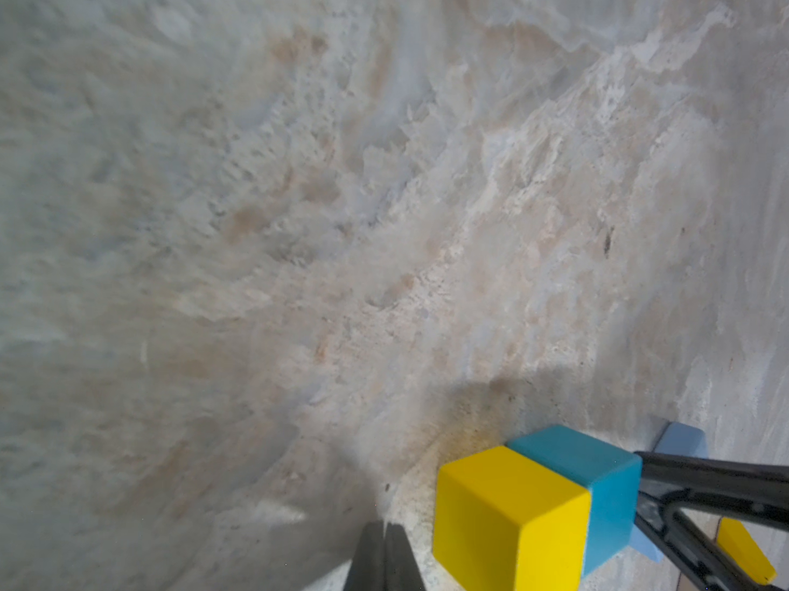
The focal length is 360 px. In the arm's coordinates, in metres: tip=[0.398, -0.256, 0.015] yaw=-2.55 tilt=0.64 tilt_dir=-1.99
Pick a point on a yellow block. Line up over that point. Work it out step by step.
Yellow block: pixel (512, 512)
Where the gripper would land: (363, 531)
Gap right in the image: about 0.026 m
Gap up in the image: about 0.012 m
Image right, in the arm's axes = (cos(yaw), sin(yaw)) = (cos(-2.55), sin(-2.55)) = (-0.830, -0.558)
Image up, in the arm's axes = (-sin(yaw), cos(yaw)) = (0.558, -0.830)
Move = gap right * image right + gap up * image up = 0.026 * (-0.830, -0.558) + 0.012 * (0.558, -0.830) = (-0.015, -0.024) m
Goal = tip + move = (0.398, -0.256) + (-0.015, -0.024) = (0.383, -0.280) m
Distance to move = sqrt((-0.015)^2 + (-0.024)^2) = 0.028 m
Lined up to begin with (within 0.02 m)? 0.028 >= 0.02, so no
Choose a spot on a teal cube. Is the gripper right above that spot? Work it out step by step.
Teal cube: pixel (602, 468)
Where the gripper would land: (363, 531)
Gap right in the image: about 0.065 m
Gap up in the image: about 0.012 m
Image right, in the arm's axes = (cos(yaw), sin(yaw)) = (cos(-2.55), sin(-2.55)) = (-0.830, -0.558)
Image up, in the arm's axes = (-sin(yaw), cos(yaw)) = (0.558, -0.830)
Move = gap right * image right + gap up * image up = 0.065 * (-0.830, -0.558) + 0.012 * (0.558, -0.830) = (-0.047, -0.046) m
Goal = tip + move = (0.398, -0.256) + (-0.047, -0.046) = (0.351, -0.302) m
Distance to move = sqrt((-0.047)^2 + (-0.046)^2) = 0.066 m
Lined up (within 0.02 m)? 0.066 >= 0.02, so no
